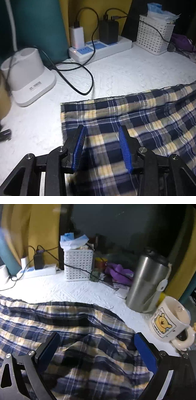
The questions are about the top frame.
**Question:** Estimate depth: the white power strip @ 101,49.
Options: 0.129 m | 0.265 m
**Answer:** 0.265 m

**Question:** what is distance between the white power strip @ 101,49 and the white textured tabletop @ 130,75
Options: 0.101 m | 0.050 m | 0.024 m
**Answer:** 0.101 m

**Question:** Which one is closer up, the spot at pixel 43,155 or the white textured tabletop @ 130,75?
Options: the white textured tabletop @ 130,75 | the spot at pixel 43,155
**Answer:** the spot at pixel 43,155

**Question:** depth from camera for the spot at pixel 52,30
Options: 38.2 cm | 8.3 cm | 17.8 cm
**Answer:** 17.8 cm

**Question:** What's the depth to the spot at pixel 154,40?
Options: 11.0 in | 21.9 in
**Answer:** 11.0 in

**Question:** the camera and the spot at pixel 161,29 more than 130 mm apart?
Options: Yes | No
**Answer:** Yes

